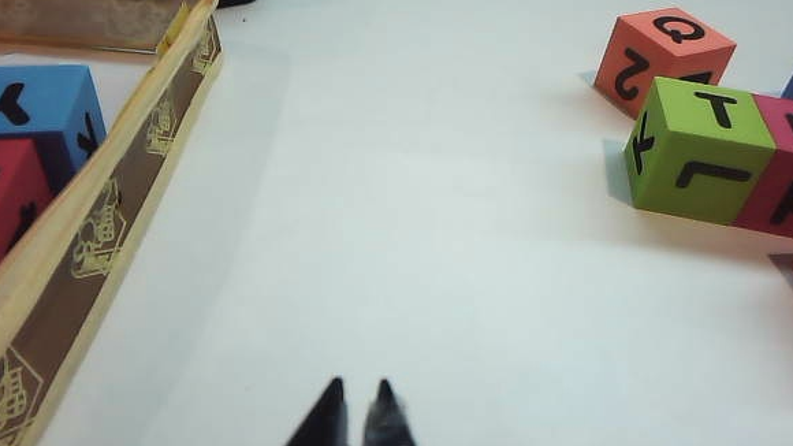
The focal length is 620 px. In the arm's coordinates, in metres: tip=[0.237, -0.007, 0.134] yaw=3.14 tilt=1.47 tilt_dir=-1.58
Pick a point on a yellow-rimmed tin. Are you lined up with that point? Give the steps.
Yellow-rimmed tin: at (110, 237)
Going straight down, the gripper lands: below the image
Gap right in the image ≈ -0.107 m
Gap up in the image ≈ 0.125 m
Image right, in the arm's axes = (cos(yaw), sin(yaw)) = (cos(3.14), sin(3.14)) = (-1.000, 0.002)
Image up, in the arm's axes = (-sin(yaw), cos(yaw)) = (-0.002, -1.000)
Move = gap right × image right + gap up × image up = -0.107 × (-1.000, 0.002) + 0.125 × (-0.002, -1.000) = (0.107, -0.125) m
Target = tip + move = (0.237, -0.007) + (0.107, -0.125) = (0.344, -0.132) m
Distance to move = √(0.107² + (-0.125)²) = 0.165 m
Lined up (within 0.02 m)? 0.165 ≥ 0.02, so no
